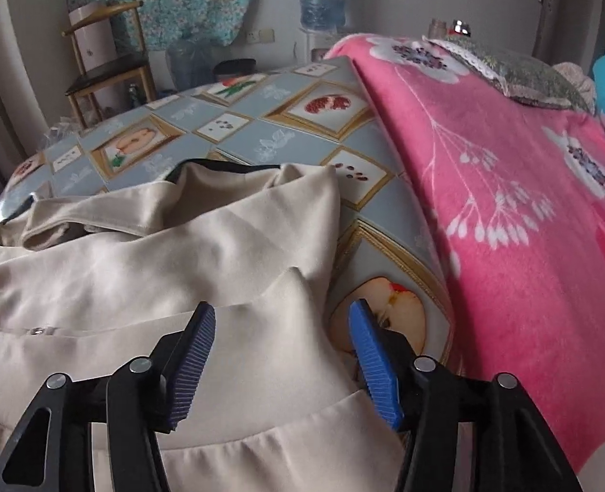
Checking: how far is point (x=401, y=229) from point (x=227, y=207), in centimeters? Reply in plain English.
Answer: The direct distance between point (x=401, y=229) and point (x=227, y=207) works out to 14 centimeters.
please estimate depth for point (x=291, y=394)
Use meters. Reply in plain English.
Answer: The z-distance from the camera to point (x=291, y=394) is 0.14 meters.
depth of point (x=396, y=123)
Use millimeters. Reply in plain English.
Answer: In this image, the depth of point (x=396, y=123) is roughly 355 millimeters.
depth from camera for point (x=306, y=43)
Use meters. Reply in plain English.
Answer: The distance from the camera to point (x=306, y=43) is 1.38 meters.
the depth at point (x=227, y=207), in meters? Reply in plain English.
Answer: Point (x=227, y=207) sits 0.24 meters from the camera.
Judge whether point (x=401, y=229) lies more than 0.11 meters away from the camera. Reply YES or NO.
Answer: YES
